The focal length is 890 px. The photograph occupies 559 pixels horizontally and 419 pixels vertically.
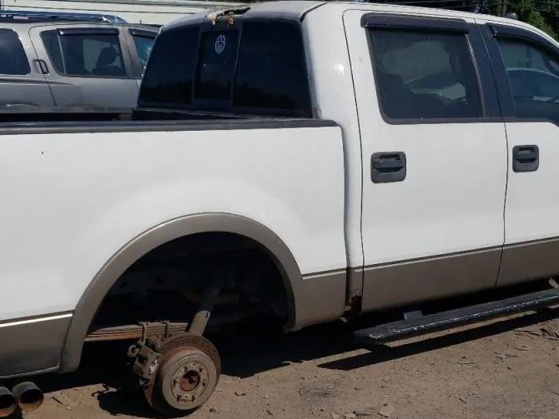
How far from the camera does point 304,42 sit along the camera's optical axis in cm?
459

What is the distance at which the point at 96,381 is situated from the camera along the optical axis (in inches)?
191

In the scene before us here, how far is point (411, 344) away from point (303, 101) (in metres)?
1.82

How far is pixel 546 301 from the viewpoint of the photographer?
17.8 feet

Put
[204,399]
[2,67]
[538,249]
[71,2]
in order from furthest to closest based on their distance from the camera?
1. [71,2]
2. [2,67]
3. [538,249]
4. [204,399]

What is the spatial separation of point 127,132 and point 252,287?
1.28 metres

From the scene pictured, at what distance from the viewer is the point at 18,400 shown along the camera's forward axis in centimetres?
361

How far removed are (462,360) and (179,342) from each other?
1.87 meters

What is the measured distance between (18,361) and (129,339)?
96cm

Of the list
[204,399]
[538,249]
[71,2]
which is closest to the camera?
[204,399]

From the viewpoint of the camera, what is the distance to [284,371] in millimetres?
5051

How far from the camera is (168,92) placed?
5740 mm

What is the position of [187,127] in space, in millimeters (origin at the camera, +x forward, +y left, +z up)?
(3959, 409, 361)

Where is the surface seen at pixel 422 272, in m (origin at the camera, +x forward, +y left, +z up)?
(4.88, -0.78, -0.35)

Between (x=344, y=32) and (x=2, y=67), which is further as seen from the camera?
(x=2, y=67)

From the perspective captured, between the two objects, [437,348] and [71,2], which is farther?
[71,2]

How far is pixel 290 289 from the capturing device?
14.5ft

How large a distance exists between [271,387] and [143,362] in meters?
0.89

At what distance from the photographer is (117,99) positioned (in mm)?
10156

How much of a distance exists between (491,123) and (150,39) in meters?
6.89

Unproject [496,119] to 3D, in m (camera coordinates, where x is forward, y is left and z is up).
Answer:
(5.15, -1.24, 0.51)

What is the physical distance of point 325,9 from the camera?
469 cm

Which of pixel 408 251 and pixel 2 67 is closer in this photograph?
pixel 408 251
